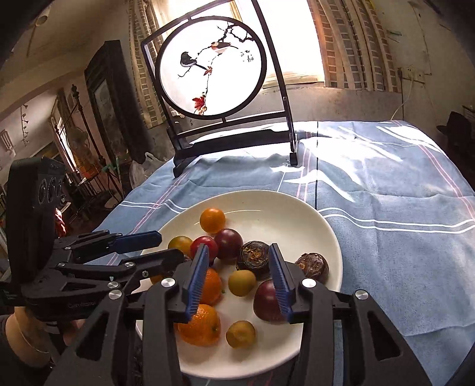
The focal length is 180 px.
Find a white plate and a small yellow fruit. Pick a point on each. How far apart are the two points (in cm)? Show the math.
White plate: pixel (267, 196), depth ≈ 26.6 cm
Small yellow fruit: pixel (242, 282), depth ≈ 16.6 cm
Gap in the image plane ≈ 9.5 cm
Depth gap = 26.6 - 16.6 = 10.0 cm
Total distance = √(gap in the image plane² + depth gap²) = √(9.5² + 10.0²) = 13.8 cm
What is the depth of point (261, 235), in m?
0.242
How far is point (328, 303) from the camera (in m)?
0.062
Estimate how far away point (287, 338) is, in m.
0.123
